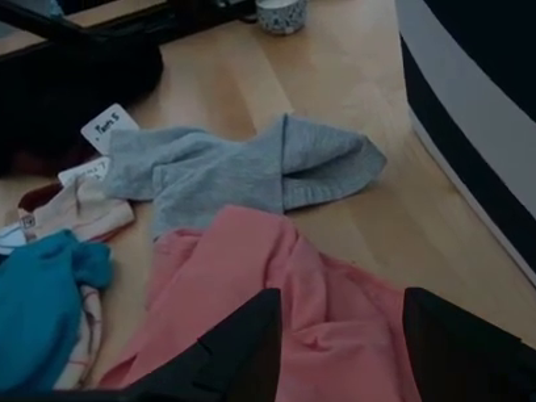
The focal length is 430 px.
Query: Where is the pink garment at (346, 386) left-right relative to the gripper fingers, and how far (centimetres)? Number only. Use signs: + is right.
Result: 1.3
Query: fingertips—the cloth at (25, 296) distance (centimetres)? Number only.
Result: 28.3
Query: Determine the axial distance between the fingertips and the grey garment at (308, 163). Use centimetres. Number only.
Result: 23.6
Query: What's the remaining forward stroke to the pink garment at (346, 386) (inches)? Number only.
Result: 3.6
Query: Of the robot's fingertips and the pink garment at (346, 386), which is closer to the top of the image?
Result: the robot's fingertips
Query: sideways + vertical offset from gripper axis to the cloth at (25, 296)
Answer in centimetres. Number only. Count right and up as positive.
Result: [-20.8, -9.1]
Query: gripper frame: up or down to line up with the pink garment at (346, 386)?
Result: down
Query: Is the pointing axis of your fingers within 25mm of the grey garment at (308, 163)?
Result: yes
